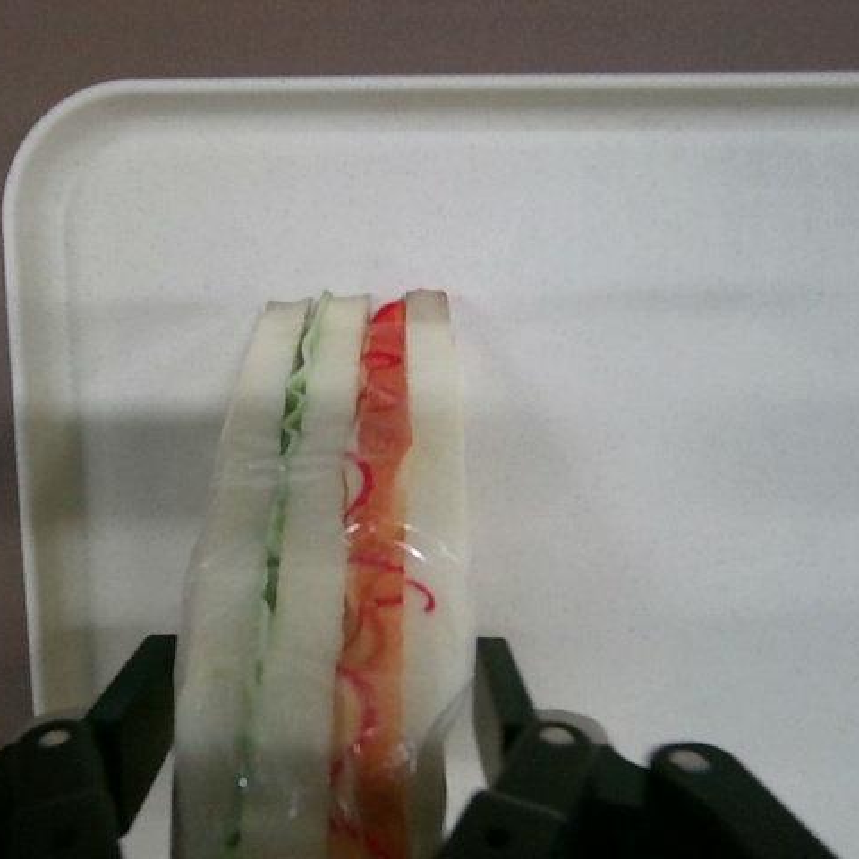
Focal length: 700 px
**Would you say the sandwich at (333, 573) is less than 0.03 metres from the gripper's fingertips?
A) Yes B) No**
B

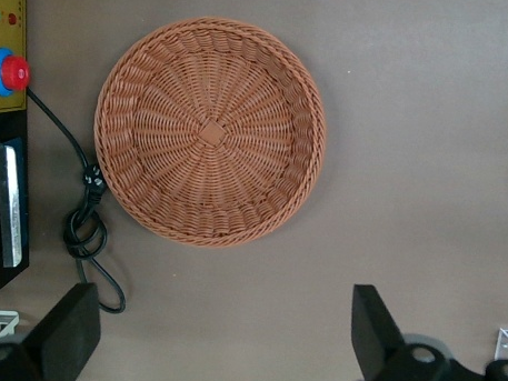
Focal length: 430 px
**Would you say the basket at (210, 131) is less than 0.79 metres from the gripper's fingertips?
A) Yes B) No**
A

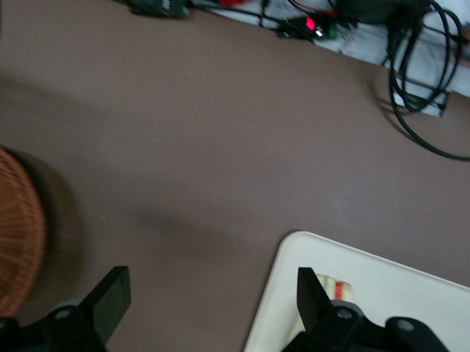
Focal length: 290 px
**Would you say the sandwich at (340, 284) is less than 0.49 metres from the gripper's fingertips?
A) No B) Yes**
B

